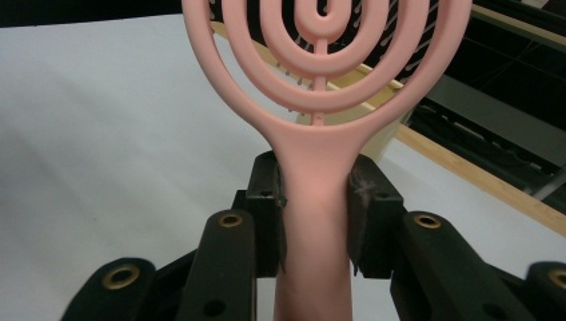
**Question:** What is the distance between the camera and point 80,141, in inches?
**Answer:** 11 inches

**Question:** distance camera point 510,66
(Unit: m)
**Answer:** 1.41 metres

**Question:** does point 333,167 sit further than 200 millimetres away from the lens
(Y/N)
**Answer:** N

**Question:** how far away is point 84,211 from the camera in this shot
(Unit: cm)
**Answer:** 22 centimetres

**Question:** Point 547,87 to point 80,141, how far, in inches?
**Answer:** 72 inches

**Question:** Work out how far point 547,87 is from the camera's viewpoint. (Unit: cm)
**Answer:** 136 centimetres

